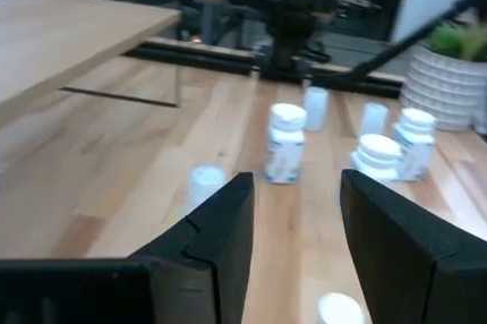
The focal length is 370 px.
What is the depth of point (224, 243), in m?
0.065
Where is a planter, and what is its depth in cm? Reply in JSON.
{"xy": [444, 90], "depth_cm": 61.5}
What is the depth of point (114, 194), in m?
0.370
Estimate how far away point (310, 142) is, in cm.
53.5
